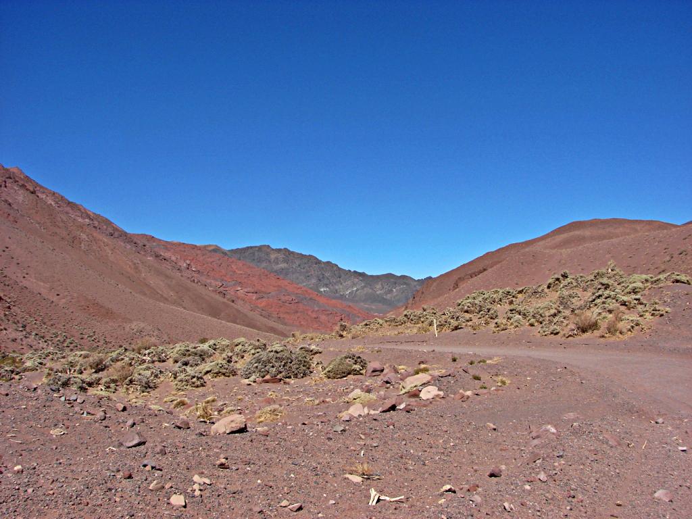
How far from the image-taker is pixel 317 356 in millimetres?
16844

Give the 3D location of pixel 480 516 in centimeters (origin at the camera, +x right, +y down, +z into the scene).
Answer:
(142, 271, 492)

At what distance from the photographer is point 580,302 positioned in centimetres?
2308

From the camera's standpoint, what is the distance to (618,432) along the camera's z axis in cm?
733

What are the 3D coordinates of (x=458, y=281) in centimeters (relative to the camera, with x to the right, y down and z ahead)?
(1538, 300, 6375)

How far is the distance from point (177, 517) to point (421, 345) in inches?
636

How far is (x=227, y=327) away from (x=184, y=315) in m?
4.10

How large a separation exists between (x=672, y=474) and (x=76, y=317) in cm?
3379

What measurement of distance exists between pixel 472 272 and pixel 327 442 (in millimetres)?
59794

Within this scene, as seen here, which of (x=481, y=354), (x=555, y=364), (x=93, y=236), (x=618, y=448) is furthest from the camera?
(x=93, y=236)

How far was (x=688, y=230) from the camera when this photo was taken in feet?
99.8

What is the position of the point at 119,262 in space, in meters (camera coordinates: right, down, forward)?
(-25.75, 0.35, 52.97)

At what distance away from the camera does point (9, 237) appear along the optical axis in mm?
36969

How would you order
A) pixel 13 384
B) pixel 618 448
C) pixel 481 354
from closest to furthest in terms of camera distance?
1. pixel 618 448
2. pixel 13 384
3. pixel 481 354

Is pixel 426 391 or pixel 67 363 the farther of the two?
pixel 67 363

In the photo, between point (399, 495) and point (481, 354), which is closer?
point (399, 495)

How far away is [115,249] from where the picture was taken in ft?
182

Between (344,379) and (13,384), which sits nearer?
(13,384)

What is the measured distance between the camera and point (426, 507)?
522 centimetres

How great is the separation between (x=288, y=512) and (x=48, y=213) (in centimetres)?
5474

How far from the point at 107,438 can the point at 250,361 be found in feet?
29.3

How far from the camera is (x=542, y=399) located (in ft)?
31.8

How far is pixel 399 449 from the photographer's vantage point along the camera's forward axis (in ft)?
23.4
